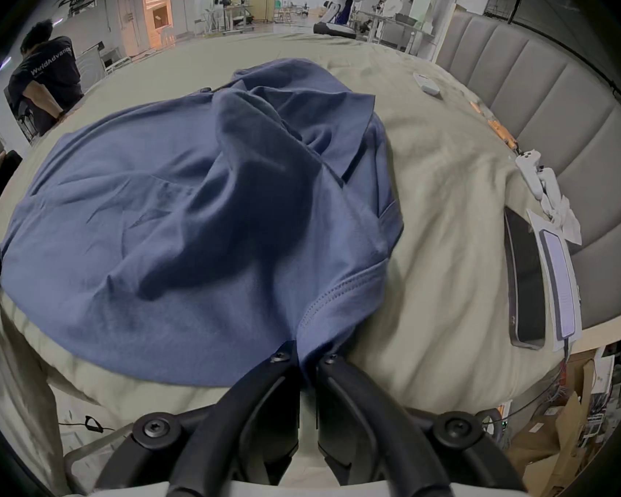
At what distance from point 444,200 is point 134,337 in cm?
27.8

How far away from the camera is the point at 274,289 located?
12.1cm

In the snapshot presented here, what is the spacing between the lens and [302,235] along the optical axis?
134mm

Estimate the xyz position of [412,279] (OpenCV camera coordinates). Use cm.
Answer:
(7.1, 2.1, 13.1)

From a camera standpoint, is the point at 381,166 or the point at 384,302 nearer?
the point at 384,302

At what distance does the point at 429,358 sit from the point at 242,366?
117mm

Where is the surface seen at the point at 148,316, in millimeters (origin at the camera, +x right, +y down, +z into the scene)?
(-108, 44, 105)

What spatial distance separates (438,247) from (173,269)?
190mm

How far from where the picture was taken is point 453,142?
227mm

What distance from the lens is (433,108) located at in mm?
275

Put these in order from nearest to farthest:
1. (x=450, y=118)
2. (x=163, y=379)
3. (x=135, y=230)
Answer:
(x=163, y=379)
(x=135, y=230)
(x=450, y=118)

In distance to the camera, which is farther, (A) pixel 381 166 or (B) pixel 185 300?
(A) pixel 381 166

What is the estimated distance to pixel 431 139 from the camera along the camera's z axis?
218 millimetres

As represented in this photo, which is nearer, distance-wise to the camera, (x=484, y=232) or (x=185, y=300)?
(x=185, y=300)

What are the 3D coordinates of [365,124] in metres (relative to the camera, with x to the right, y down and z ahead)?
(0.051, -0.116, 0.168)

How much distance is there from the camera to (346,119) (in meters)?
0.175

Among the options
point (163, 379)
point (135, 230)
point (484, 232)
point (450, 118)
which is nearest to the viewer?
point (163, 379)

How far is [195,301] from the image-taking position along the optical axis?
113 millimetres

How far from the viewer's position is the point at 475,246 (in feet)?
0.488

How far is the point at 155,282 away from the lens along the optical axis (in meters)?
0.108

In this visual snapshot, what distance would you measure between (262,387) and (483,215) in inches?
9.48

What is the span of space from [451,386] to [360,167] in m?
0.182

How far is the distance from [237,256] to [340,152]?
0.119 m
